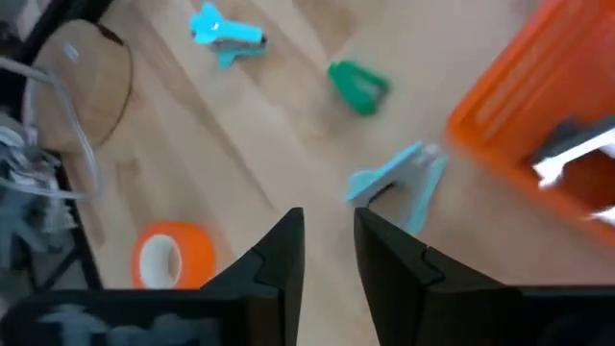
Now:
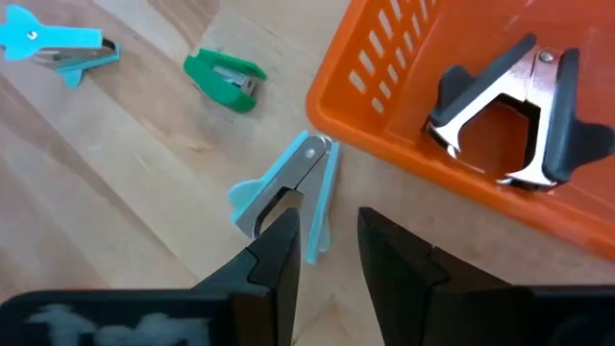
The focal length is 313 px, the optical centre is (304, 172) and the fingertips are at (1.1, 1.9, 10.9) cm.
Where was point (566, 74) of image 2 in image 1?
out of view
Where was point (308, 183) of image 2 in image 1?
[413, 182]
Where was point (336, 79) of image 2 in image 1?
[473, 109]
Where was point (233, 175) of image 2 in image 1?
[345, 162]
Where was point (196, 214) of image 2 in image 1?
[307, 187]
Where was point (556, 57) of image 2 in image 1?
out of view
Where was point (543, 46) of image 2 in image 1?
out of view
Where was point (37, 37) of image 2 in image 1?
[218, 29]
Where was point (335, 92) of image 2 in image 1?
[469, 119]
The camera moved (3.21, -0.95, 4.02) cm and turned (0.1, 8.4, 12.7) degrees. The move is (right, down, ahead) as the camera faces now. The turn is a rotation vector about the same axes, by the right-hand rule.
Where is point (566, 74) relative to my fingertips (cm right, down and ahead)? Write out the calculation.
Match in image 1: out of view, so can't triangulate
Depth by eye ≈ 10.4 cm
Right of the camera = (x − centre x) × depth / focal length = (566 − 304) × 10.4 / 313 = 8.7 cm
Down from the camera = (y − centre y) × depth / focal length = (74 − 172) × 10.4 / 313 = -3.3 cm
Offset = (right, down, depth) − fingertips = (8.7, -3.3, 10.4) − (1.1, 1.9, 10.9) = (7.6, -5.2, -0.5) cm
If I closed now, would that point be between the fingertips? no
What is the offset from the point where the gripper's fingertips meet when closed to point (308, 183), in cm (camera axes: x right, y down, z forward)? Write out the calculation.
Match in image 1: (413, 182)
Lens distortion: small
Without the rotation = (413, 182) rotated by (-0.1, -8.4, -12.7) degrees = (364, 164)
Disparity in x = 364 − 308 = 56 px
Pixels from centre = 364 − 304 = 60 px
Depth = (focal length × move right − pixels from centre × move ahead) / disparity = (313 × 3.21 − 60 × 4.02) / 56 = (1004.73 − 241.2) / 56 = 763.53 / 56 = 13.6 cm
Right of the camera = (x − centre x) × depth / focal length = (308 − 304) × 13.6 / 313 = 0.2 cm
Down from the camera = (y − centre y) × depth / focal length = (183 − 172) × 13.6 / 313 = 0.5 cm
Offset = (right, down, depth) − fingertips = (0.2, 0.5, 13.6) − (1.1, 1.9, 10.9) = (-0.9, -1.4, 2.7) cm
If I closed now, would that point be between the fingertips? no
